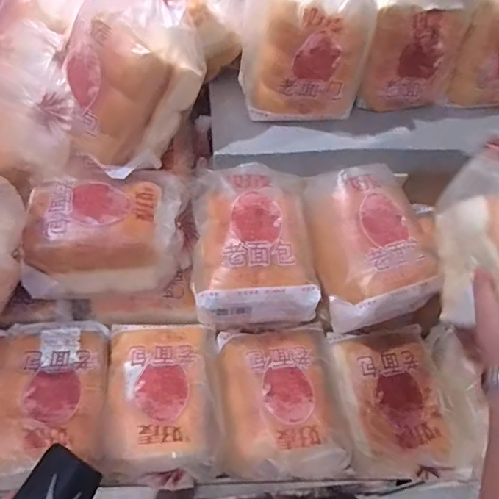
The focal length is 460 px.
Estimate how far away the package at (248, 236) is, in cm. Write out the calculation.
Edge pixels: (251, 163), (251, 328)
Real span ≈ 21.5 cm
Apparent span = 328 − 163 = 165 px
Distance = focal length × real span / apparent span = 460 × 21.5 / 165 = 59.9 cm
